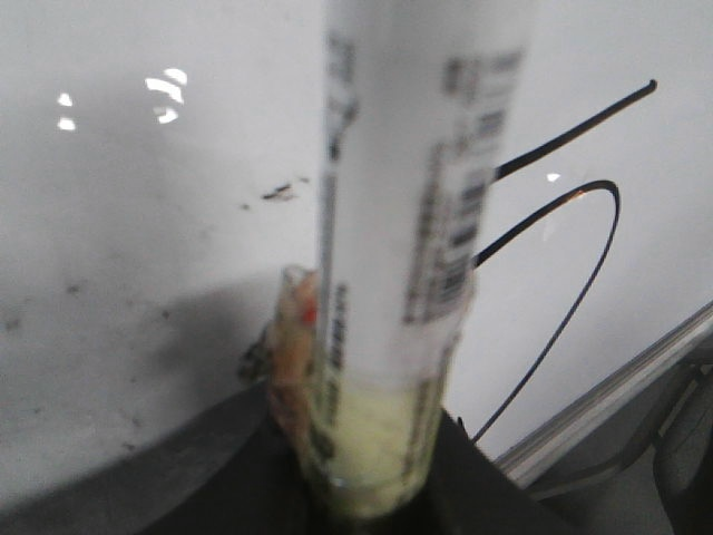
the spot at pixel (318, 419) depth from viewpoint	77 millimetres
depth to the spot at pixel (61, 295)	79 millimetres
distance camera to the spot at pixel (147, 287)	86 millimetres
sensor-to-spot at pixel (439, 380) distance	75 millimetres
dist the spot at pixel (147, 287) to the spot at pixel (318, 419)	34 millimetres
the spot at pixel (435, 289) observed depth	62 millimetres
